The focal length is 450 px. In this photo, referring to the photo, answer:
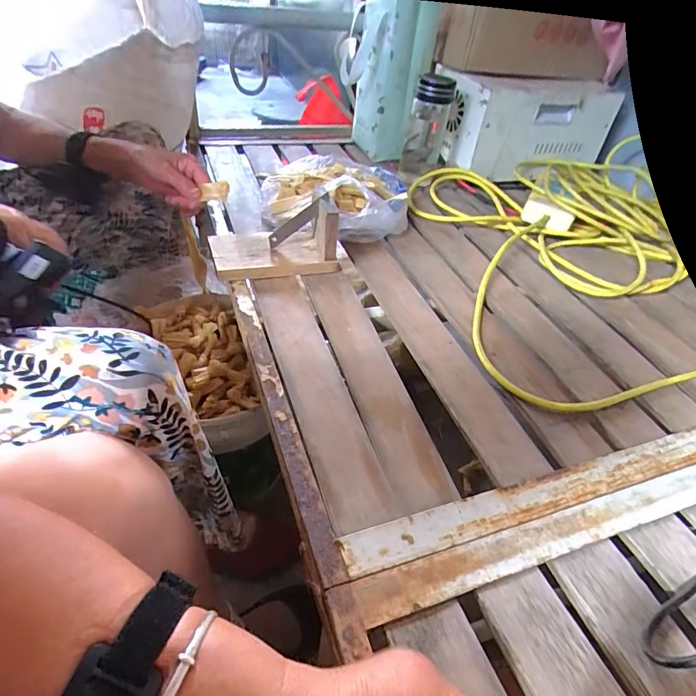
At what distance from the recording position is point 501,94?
78.4cm

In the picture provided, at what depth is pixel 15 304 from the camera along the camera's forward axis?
0.388m

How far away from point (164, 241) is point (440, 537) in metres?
0.661

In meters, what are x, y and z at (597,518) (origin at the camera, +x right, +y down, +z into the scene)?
(0.212, 0.145, 0.386)

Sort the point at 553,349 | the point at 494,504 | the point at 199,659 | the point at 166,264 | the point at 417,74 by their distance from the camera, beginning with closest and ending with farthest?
the point at 199,659
the point at 494,504
the point at 553,349
the point at 166,264
the point at 417,74

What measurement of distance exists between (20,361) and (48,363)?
0.021 meters

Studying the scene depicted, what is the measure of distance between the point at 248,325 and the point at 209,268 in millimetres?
280

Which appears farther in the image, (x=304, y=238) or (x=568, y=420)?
(x=304, y=238)

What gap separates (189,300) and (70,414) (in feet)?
1.199

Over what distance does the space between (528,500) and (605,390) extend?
18.9cm

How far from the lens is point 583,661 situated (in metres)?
0.303

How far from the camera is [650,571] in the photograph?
1.172ft

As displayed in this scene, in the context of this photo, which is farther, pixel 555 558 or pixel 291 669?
pixel 555 558

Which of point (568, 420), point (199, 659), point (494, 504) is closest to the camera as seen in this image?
point (199, 659)

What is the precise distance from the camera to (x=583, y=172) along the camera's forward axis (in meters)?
0.871

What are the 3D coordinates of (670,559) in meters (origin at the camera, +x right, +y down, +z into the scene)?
(0.260, 0.171, 0.366)

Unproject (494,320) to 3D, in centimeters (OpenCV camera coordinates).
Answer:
(18.9, -3.5, 58.8)

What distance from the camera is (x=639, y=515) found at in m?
0.391

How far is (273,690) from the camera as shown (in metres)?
0.206

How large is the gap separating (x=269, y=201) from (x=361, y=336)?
0.325 metres

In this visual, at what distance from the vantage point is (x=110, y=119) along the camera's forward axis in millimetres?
705

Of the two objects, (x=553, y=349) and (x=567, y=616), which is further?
(x=553, y=349)

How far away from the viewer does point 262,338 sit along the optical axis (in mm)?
518
